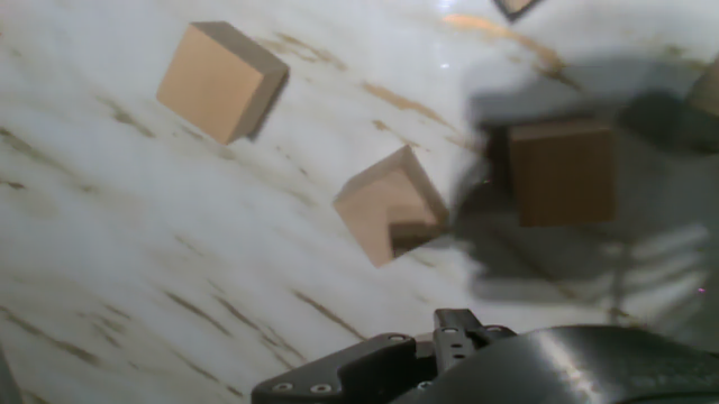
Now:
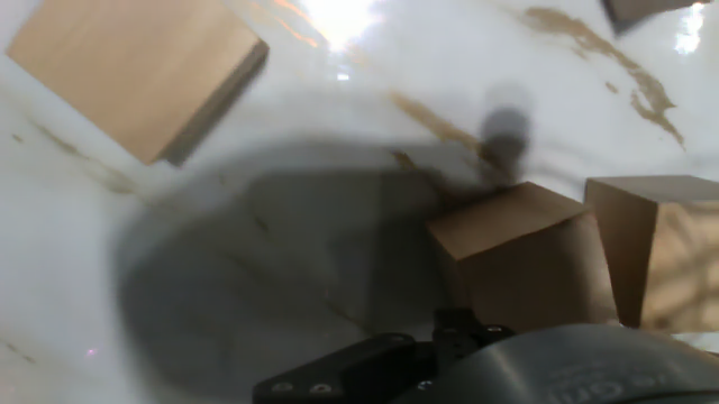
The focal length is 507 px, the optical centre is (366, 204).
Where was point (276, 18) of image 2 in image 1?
[292, 47]
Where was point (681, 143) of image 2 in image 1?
[581, 88]
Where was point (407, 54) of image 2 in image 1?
[371, 56]
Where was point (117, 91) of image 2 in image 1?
[204, 108]
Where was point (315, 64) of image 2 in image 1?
[317, 70]
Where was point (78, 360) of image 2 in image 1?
[219, 251]
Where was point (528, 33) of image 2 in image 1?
[449, 29]
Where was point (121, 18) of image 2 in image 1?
[201, 73]
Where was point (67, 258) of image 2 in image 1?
[206, 195]
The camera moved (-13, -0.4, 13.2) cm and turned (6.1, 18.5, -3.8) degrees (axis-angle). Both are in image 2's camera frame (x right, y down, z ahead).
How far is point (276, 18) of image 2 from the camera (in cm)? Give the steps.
Same point in image 1: (292, 47)
Lens distortion: small
Corrected for the turn = (292, 47) rotated by (-6.1, -18.5, 3.8) degrees = (125, 81)
Disparity in x = 125 - 276 = -151 px
Pixels from centre = 125 - 366 = -241 px
Depth = (focal length · move right - pixels from centre · move ahead) / disparity = (507 · (-13) - (-241) · 13.2) / (-151) = (-6591 - (-3181.2)) / (-151) = -3409.8 / (-151) = 22.6 cm
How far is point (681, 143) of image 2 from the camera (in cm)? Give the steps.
Same point in image 1: (581, 88)
Lens distortion: small
Corrected for the turn = (581, 88) rotated by (-6.1, -18.5, 3.8) degrees = (408, 159)
Disparity in x = 408 - 681 = -273 px
Pixels from centre = 408 - 366 = 42 px
Depth = (focal length · move right - pixels from centre · move ahead) / disparity = (507 · (-13) - 42 · 13.2) / (-273) = (-6591 - 554.4) / (-273) = -7145.4 / (-273) = 26.2 cm
